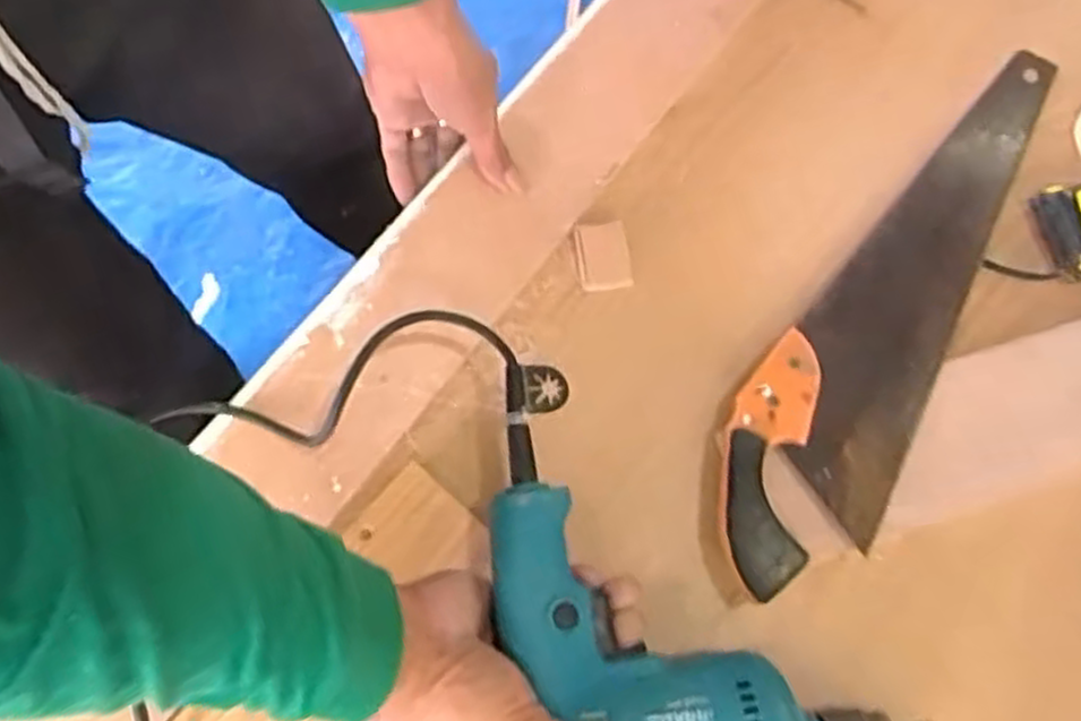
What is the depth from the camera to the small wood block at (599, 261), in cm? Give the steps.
Opposite edges: (599, 224), (607, 291)
Physical span across the line of sight ≈ 4.9 cm
Apparent span = √((607 − 599)² + (291 − 224)²) = 67 px
Focal length ≈ 850 px
Depth = focal length × physical span ÷ apparent span = 850 × 4.9 ÷ 67 = 62.2 cm
